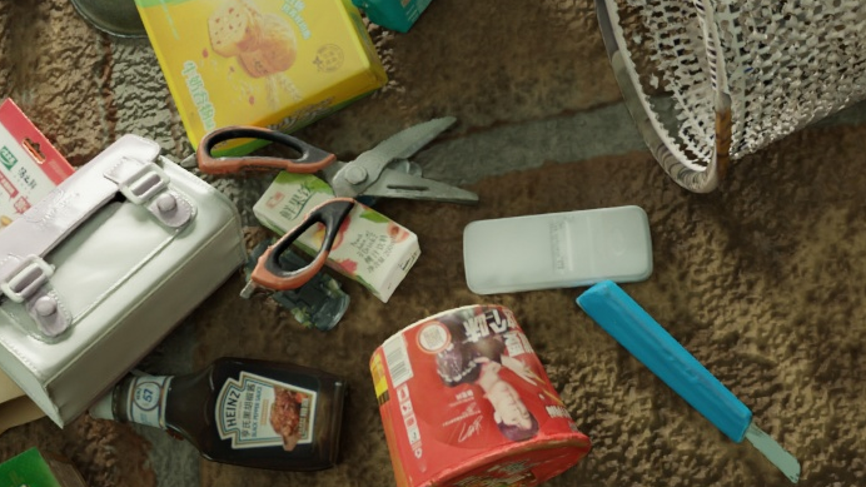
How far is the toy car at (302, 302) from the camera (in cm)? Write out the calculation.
Opposite edges: (255, 247), (341, 320)
Actual span ≈ 8.7 cm
Span in pixels = √((341 − 255)² + (320 − 247)²) = 113 px
Focal length ≈ 1150 px
Depth = focal length × actual span / span in pixels = 1150 × 8.7 / 113 = 88.5 cm
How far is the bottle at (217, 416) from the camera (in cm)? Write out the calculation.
Opposite edges: (92, 406), (342, 435)
Actual span ≈ 19.0 cm
Span in pixels = √((342 − 92)² + (435 − 406)²) = 252 px
Depth = focal length × actual span / span in pixels = 1150 × 19.0 / 252 = 86.7 cm
